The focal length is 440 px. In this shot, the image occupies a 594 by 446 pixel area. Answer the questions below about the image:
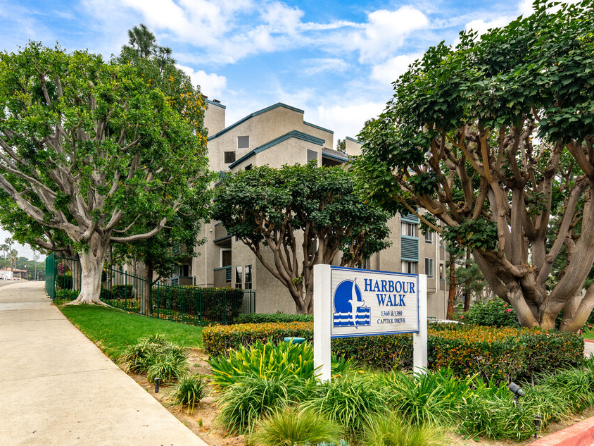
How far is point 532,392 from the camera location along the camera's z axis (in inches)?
243

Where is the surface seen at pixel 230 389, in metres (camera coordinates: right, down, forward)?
(-0.80, 2.01, 5.36)

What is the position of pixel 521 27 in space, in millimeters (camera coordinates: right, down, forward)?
(4416, -3839, 8658)

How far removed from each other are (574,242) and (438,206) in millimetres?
3692

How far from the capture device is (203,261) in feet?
107

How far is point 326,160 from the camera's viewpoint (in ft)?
91.4

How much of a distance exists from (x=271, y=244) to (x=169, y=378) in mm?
13516

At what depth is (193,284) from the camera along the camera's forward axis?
1384 inches

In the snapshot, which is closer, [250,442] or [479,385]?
[250,442]

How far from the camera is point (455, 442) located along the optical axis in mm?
4710

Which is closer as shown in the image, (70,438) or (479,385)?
(70,438)

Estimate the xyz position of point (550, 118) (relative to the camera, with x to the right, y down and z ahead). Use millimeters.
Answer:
(4397, -1810, 7626)

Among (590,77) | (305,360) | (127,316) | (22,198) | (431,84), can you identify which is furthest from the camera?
(22,198)

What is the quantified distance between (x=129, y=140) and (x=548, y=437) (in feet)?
64.1

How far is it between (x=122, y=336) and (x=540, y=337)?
29.0 feet

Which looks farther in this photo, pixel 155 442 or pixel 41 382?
pixel 41 382

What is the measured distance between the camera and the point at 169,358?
23.8 feet

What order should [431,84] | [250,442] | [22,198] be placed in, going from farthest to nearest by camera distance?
1. [22,198]
2. [431,84]
3. [250,442]

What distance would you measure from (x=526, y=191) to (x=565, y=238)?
2672 millimetres

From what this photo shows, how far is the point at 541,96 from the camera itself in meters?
7.81

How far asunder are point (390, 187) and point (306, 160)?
14.3 m

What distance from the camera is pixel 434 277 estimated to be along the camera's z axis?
32830 millimetres

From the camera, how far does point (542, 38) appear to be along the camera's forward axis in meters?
7.83
